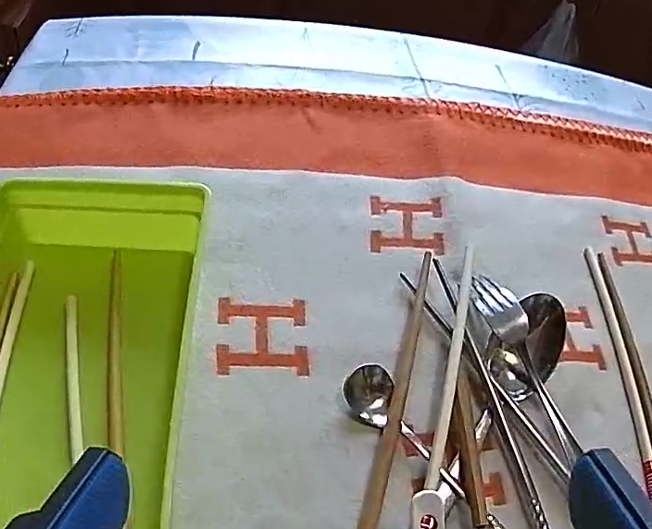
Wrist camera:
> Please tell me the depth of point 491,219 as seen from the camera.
0.358 m
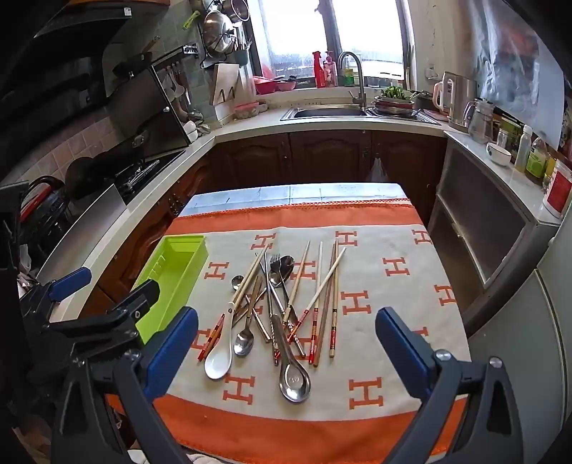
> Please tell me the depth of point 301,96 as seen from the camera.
1.164 m
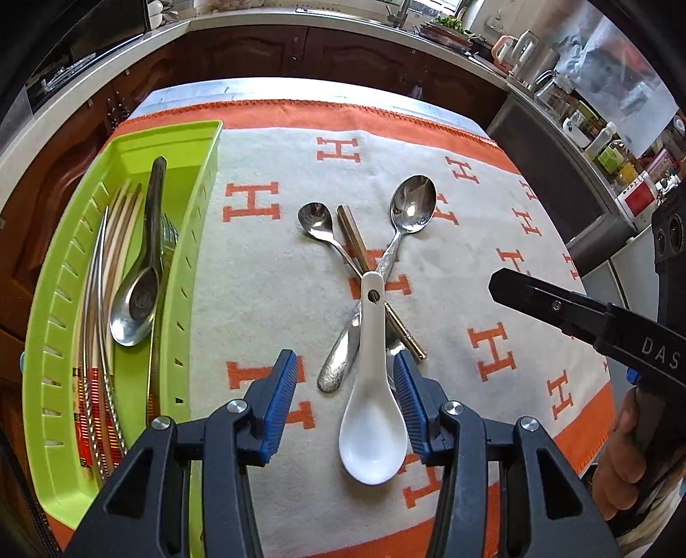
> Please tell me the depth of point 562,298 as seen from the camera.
0.092 m
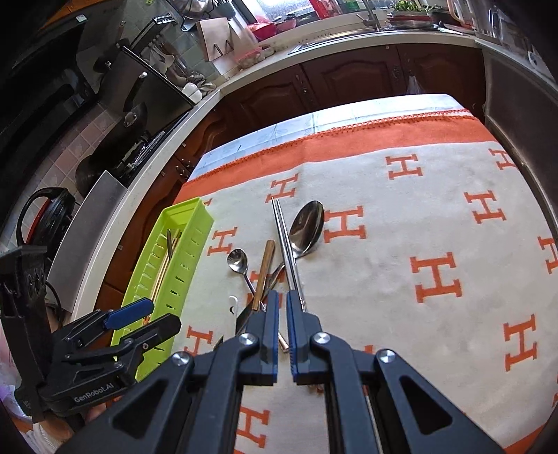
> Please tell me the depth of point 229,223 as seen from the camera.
0.316 m
